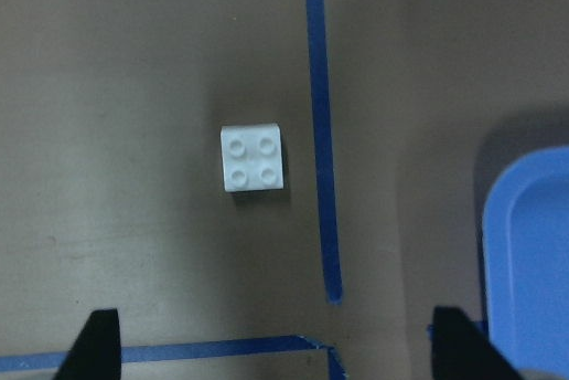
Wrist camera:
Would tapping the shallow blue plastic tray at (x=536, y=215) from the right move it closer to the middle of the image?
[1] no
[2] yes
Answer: [2] yes
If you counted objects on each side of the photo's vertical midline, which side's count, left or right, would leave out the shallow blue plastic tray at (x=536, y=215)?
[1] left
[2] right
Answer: [1] left
